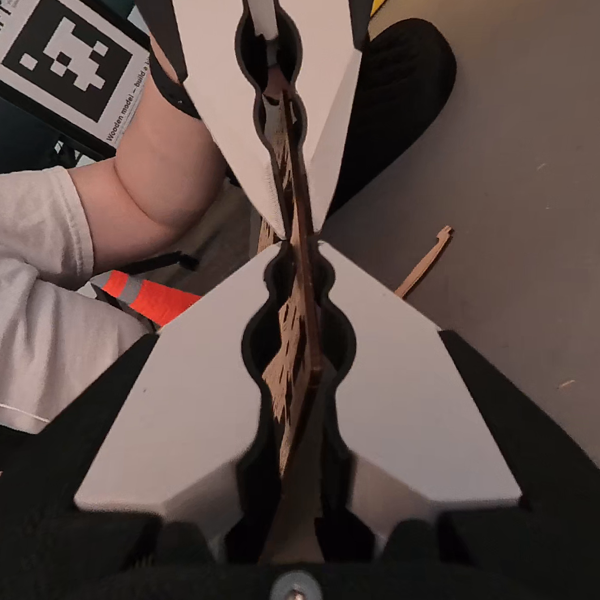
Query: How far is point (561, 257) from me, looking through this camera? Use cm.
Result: 17.7 cm.
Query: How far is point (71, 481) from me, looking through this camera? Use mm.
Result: 68 mm.
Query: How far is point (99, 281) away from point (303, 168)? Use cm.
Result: 186.0 cm.
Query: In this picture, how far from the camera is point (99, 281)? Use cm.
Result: 183.2 cm.
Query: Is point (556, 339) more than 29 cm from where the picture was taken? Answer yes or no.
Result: No.
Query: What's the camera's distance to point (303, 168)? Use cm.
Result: 15.4 cm.
